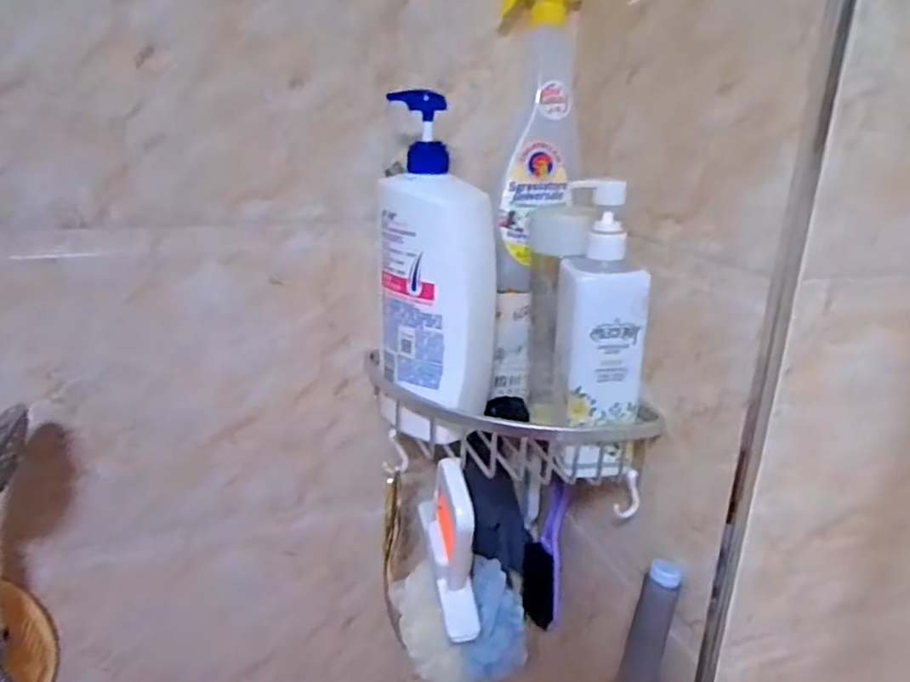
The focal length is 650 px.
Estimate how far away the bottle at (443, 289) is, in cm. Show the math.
Edge pixels: (434, 91), (439, 444)
True span ≈ 31.0 cm
Span in the image = √((439 − 434)² + (444 − 91)²) = 353 px
Distance = focal length × true span ÷ span in the image = 650 × 31.0 ÷ 353 = 57.1 cm
